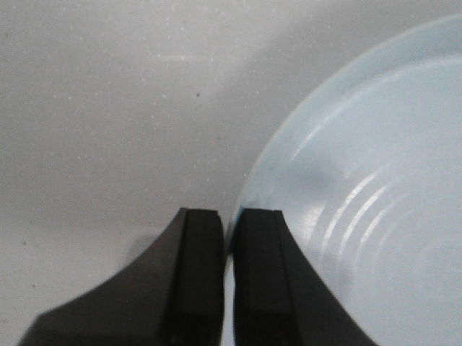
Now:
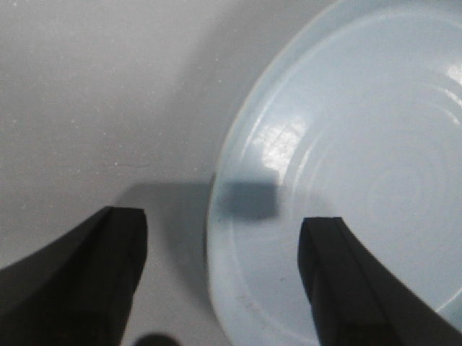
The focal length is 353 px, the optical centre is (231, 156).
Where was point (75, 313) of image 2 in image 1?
on the gripper
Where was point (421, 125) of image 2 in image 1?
out of view
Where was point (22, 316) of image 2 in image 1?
on the gripper
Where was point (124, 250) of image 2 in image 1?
on the gripper
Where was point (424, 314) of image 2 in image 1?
on the gripper
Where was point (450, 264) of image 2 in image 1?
out of view
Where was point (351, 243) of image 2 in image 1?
on the gripper
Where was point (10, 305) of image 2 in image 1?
on the gripper
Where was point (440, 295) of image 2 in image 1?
out of view
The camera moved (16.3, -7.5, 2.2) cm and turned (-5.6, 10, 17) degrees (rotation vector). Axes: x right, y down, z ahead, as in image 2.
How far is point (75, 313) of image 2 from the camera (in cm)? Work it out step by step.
Match in image 1: it moves with the camera, so can't triangulate
Depth by eye ≈ 7.1 cm
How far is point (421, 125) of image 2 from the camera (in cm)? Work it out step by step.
Match in image 1: out of view, so can't triangulate
Depth by eye ≈ 16.0 cm
